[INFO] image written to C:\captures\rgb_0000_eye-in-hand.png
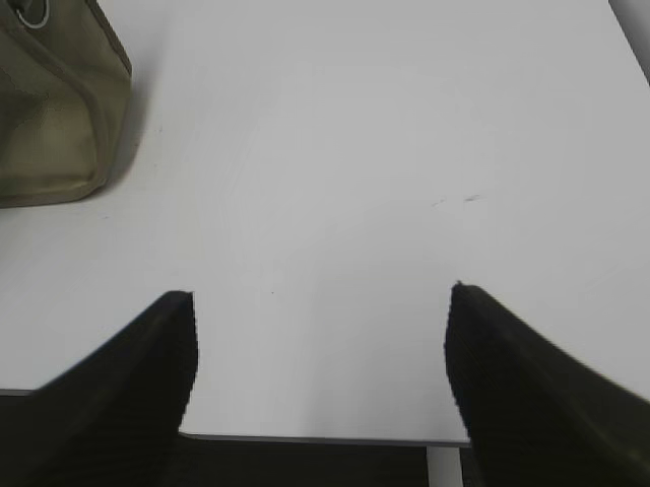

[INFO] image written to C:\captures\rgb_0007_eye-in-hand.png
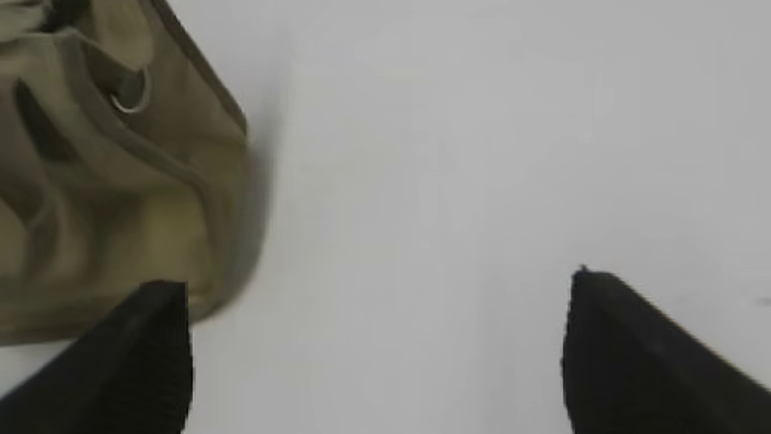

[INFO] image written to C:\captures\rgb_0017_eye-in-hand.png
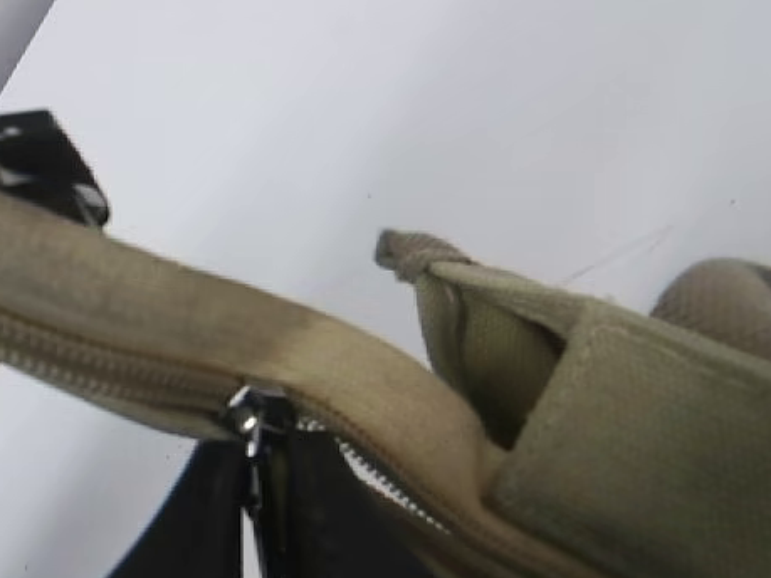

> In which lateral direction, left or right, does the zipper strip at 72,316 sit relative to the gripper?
Easy: left.
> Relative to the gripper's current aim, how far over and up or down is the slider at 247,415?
3 mm left and 16 mm up, roughly.
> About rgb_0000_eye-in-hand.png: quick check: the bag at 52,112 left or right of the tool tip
Left, I think.
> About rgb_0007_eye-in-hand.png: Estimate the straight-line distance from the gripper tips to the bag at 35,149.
Approximately 292 mm.
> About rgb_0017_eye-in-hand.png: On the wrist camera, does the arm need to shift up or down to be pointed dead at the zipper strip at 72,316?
Up, in the camera frame.
